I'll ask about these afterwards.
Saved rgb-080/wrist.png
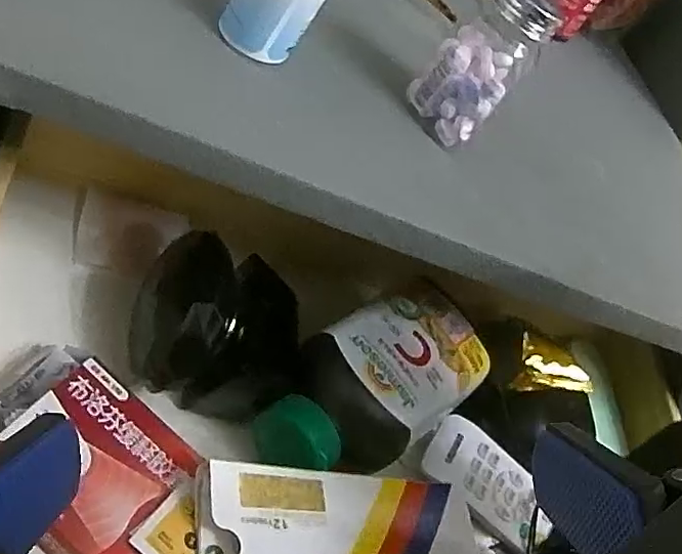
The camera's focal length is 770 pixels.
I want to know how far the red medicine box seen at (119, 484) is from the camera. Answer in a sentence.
The range from the camera to the red medicine box seen at (119, 484) is 265 mm.
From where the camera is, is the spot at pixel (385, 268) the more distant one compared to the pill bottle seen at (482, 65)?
Yes.
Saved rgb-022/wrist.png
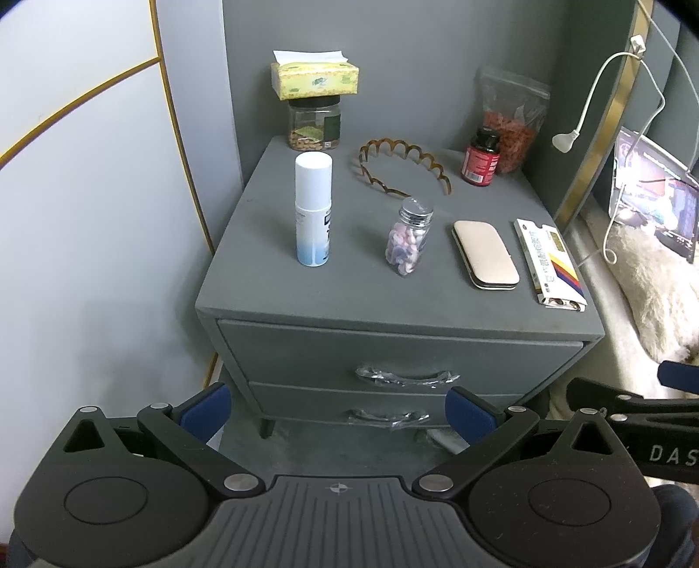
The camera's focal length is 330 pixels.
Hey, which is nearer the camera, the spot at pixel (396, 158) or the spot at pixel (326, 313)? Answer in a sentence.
Between the spot at pixel (326, 313) and the spot at pixel (396, 158), the nearer to the camera turns out to be the spot at pixel (326, 313).
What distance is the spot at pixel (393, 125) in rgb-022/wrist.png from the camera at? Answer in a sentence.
The camera is separated from the spot at pixel (393, 125) in rgb-022/wrist.png by 668 mm.
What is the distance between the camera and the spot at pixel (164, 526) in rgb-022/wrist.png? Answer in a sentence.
As far as I can tell, the spot at pixel (164, 526) in rgb-022/wrist.png is 41 mm from the camera.
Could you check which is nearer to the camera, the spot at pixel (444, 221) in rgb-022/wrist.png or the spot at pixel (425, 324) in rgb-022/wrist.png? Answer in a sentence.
Between the spot at pixel (444, 221) in rgb-022/wrist.png and the spot at pixel (425, 324) in rgb-022/wrist.png, the one closer to the camera is the spot at pixel (425, 324) in rgb-022/wrist.png.
